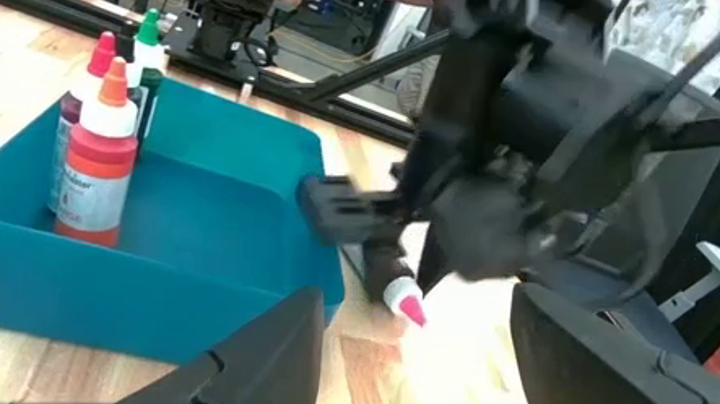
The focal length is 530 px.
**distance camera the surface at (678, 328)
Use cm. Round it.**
Approx. 161 centimetres.

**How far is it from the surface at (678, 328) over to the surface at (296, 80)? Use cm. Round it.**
Approx. 149 centimetres.

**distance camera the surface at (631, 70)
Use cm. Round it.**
Approx. 25 centimetres.

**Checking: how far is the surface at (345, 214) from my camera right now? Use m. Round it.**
Approx. 0.32 metres.

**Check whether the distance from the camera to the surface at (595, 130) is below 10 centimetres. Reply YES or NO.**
NO.

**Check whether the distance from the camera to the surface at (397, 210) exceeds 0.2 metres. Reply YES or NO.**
YES.

